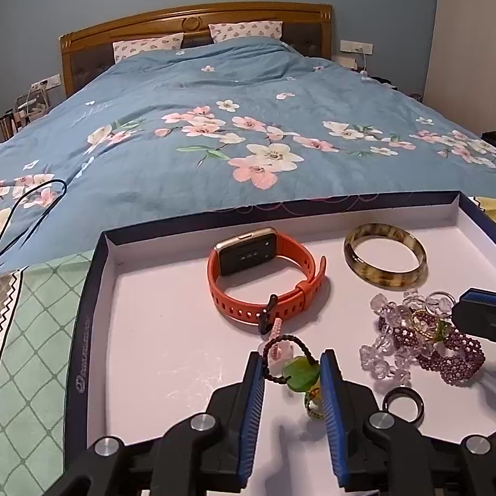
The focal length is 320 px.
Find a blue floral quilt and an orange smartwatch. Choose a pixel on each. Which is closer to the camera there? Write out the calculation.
Blue floral quilt: pixel (244, 121), depth ≈ 66.6 cm
Orange smartwatch: pixel (241, 252), depth ≈ 20.1 cm
Compare the depths: 20.1 < 66.6
Closer: orange smartwatch
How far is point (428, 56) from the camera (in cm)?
193.1
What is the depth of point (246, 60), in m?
1.37
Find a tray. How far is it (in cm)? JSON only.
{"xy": [152, 344], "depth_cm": 16.9}
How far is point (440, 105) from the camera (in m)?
2.02
